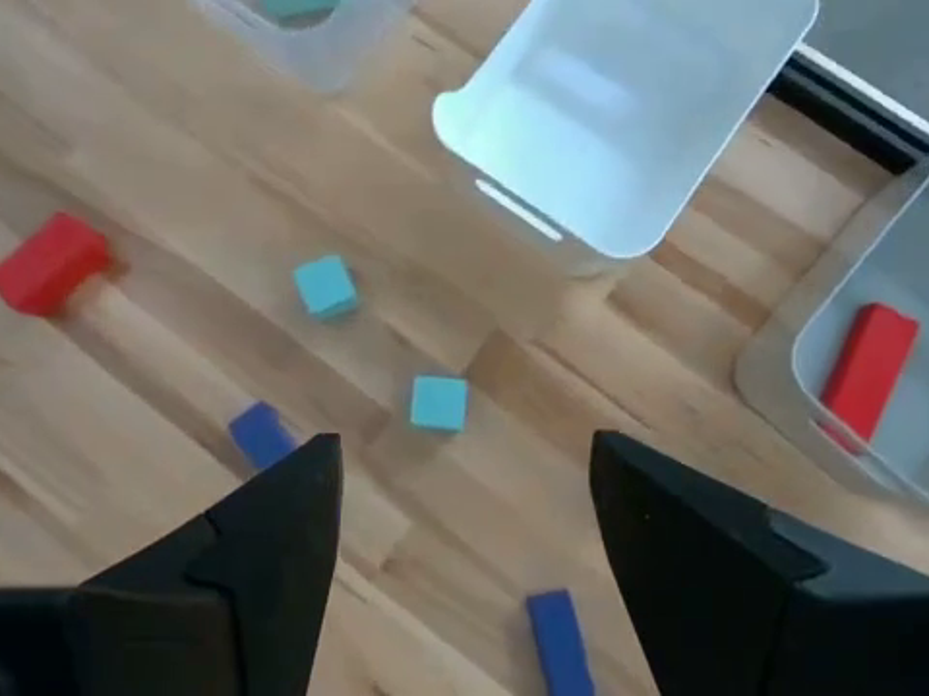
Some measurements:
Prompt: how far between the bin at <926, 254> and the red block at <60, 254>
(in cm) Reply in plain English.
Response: The real-world distance between the bin at <926, 254> and the red block at <60, 254> is approximately 53.8cm.

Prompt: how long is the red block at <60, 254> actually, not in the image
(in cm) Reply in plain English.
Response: Tip to tip, the red block at <60, 254> measures about 6.7cm.

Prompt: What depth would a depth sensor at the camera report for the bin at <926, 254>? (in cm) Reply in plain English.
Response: Relative to the camera, the bin at <926, 254> sits at a depth of 39.3cm.

